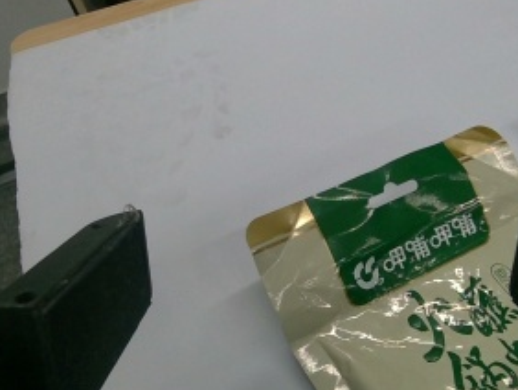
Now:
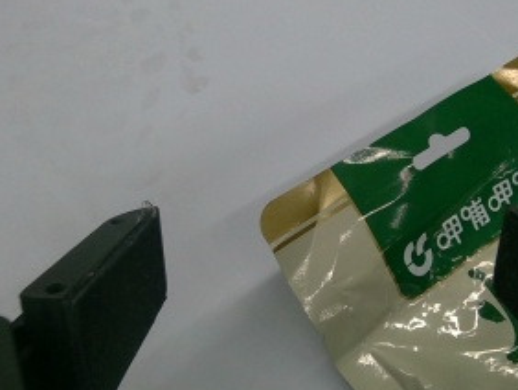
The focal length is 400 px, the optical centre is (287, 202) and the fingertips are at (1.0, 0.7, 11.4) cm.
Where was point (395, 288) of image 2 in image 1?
[345, 295]
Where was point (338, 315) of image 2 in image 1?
[297, 310]
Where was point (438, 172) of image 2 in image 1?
[389, 211]
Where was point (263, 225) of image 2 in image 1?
[248, 234]
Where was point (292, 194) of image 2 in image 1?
[274, 214]
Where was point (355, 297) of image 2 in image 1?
[312, 297]
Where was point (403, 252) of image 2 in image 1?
[353, 269]
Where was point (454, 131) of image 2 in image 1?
[405, 182]
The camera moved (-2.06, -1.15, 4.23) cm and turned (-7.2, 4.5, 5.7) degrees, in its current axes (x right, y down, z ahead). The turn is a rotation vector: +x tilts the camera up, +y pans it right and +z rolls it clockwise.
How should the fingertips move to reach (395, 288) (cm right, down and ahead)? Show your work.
Same point in image 1: (345, 295)
Lens distortion: small
Corrected for the turn = (345, 295) rotated by (7.2, -4.5, -5.7) degrees = (319, 238)
Parallax in x = 319 − 395 = -76 px
Pixels from centre = 319 − 287 = 32 px
Depth = (focal length × move right − pixels from centre × move ahead) / parallax = (400 × (-2.06) − 32 × 4.23) / (-76) = (-824 − 135.36) / (-76) = -959.36 / (-76) = 12.6 cm
Right of the camera = (x − centre x) × depth / focal length = (395 − 287) × 12.6 / 400 = 3.4 cm
Down from the camera = (y − centre y) × depth / focal length = (288 − 202) × 12.6 / 400 = 2.7 cm
From the fingertips = (right, down, depth) − fingertips = (3.4, 2.7, 12.6) − (1.0, 0.7, 11.4) = (2.4, 2.0, 1.2) cm
Between the fingers? no
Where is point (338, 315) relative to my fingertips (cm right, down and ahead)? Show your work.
Same point in image 1: (297, 310)
Lens distortion: small
Corrected for the turn = (297, 310) rotated by (7.2, -4.5, -5.7) degrees = (274, 258)
Parallax in x = 274 − 338 = -64 px
Pixels from centre = 274 − 287 = -13 px
Depth = (focal length × move right − pixels from centre × move ahead) / parallax = (400 × (-2.06) − (-13) × 4.23) / (-64) = (-824 − (-54.99)) / (-64) = -769.01 / (-64) = 12.0 cm
Right of the camera = (x − centre x) × depth / focal length = (338 − 287) × 12.0 / 400 = 1.5 cm
Down from the camera = (y − centre y) × depth / focal length = (315 − 202) × 12.0 / 400 = 3.4 cm
From the fingertips = (right, down, depth) − fingertips = (1.5, 3.4, 12.0) − (1.0, 0.7, 11.4) = (0.5, 2.7, 0.6) cm
Between the fingers? no
